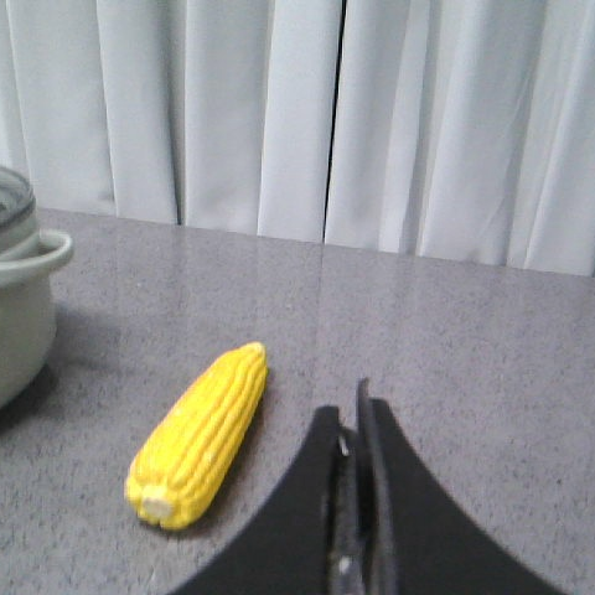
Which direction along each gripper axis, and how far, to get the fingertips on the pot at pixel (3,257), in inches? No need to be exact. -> 8 inches left; 2 inches down; 10 inches forward.
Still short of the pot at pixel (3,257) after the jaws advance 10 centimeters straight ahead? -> Yes.
